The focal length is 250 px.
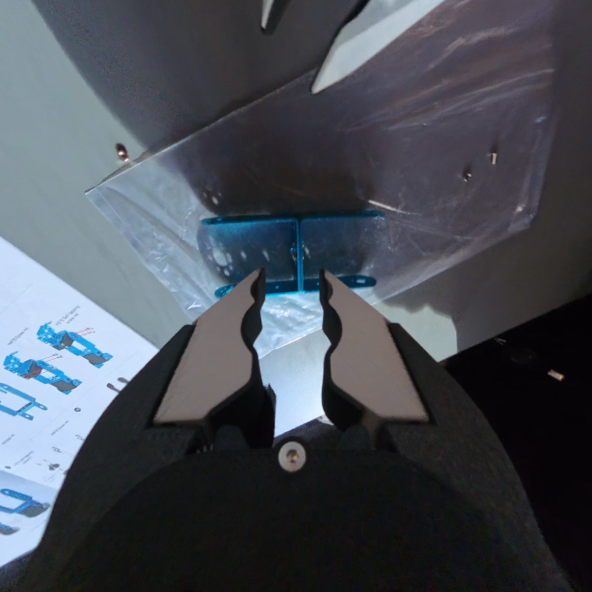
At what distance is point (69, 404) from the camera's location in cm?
22.5

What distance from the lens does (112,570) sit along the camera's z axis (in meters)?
0.038

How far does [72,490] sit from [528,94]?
0.994 ft

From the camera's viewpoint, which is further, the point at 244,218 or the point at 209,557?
the point at 244,218

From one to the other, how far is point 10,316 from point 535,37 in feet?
1.351

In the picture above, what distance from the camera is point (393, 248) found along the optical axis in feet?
0.694

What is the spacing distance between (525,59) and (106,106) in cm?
26.8

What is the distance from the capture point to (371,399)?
0.067 meters

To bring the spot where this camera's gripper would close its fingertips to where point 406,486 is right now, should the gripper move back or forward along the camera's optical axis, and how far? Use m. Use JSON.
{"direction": "back", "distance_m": 0.105}

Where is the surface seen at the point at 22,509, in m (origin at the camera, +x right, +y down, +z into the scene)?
(-0.286, 0.223, 0.260)

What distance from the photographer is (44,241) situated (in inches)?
6.65

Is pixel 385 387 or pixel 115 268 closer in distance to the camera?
pixel 385 387

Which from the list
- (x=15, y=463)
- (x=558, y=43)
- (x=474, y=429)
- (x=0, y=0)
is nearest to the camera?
(x=474, y=429)

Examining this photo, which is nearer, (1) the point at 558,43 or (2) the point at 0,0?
(2) the point at 0,0

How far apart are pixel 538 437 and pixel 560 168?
237 millimetres

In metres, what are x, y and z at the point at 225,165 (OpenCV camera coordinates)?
(-0.047, -0.088, 0.167)

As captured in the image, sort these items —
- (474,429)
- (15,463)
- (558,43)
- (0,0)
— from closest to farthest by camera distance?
(474,429)
(0,0)
(558,43)
(15,463)

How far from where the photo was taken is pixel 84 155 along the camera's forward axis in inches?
6.02

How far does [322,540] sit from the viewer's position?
0.041 metres

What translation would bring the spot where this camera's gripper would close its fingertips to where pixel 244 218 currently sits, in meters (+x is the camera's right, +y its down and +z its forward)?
(-0.036, -0.040, 0.023)

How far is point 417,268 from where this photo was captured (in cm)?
22.3

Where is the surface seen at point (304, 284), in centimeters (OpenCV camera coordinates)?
(0.7, -0.9, 20.0)

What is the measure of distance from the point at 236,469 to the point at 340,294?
0.077m

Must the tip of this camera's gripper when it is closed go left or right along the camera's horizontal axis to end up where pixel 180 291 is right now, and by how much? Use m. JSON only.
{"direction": "left", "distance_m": 0.092}

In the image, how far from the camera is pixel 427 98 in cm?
16.7

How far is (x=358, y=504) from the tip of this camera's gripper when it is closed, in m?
0.120

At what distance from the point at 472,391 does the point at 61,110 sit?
0.407 m
